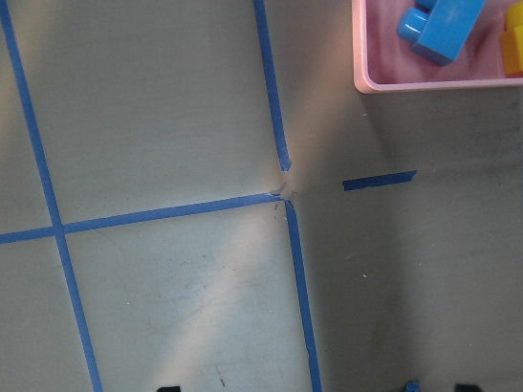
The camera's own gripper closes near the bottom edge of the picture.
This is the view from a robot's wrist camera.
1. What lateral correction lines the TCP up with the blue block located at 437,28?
12.1 centimeters to the right.
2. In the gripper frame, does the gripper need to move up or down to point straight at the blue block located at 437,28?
Up.
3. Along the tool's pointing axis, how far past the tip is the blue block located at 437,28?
24.9 centimeters.
